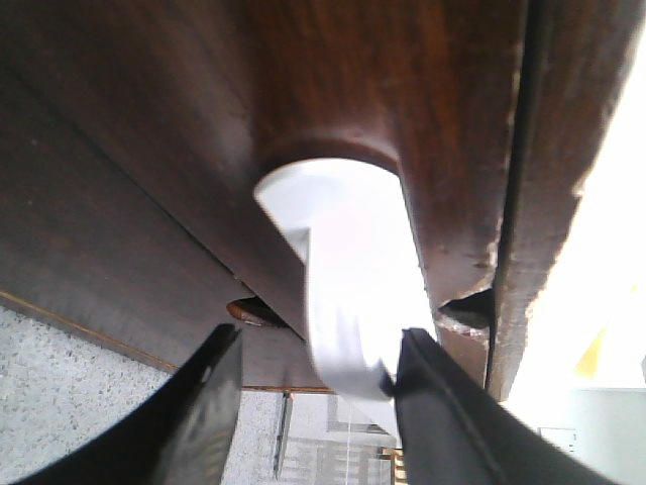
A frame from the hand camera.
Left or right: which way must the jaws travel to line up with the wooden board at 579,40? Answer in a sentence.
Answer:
The side of the gripper that the wooden board at 579,40 is on is the right.
